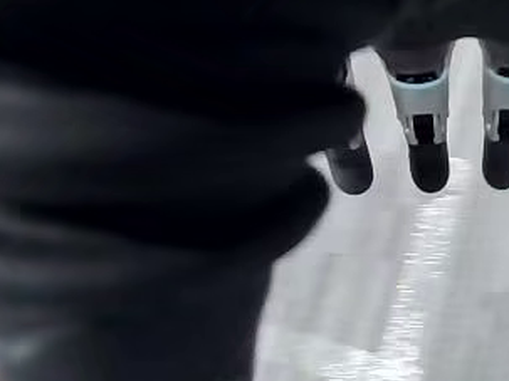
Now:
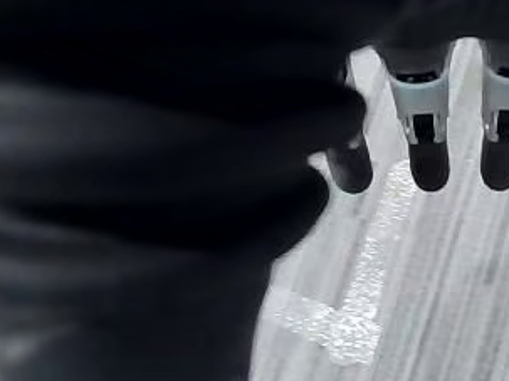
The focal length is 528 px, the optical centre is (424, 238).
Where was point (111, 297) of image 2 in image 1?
on the gripper
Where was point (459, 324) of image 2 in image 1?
[499, 357]
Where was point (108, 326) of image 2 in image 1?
on the gripper
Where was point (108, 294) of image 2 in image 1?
on the gripper
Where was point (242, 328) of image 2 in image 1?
on the gripper
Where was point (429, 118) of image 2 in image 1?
on the gripper
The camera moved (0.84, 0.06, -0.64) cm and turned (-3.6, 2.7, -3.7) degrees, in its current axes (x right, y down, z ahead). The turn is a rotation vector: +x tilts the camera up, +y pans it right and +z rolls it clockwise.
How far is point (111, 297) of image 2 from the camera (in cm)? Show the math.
In image 1: it moves with the camera, so can't triangulate
Depth ≈ 8.5 cm
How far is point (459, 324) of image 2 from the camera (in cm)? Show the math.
In image 1: (499, 357)
Lens distortion: small
With the camera's turn undone = (499, 357) rotated by (3.6, -2.7, 3.7) degrees = (466, 326)
Parallax in x = 466 - 459 = 7 px, too small to triangulate
Depth ≈ 62.8 cm
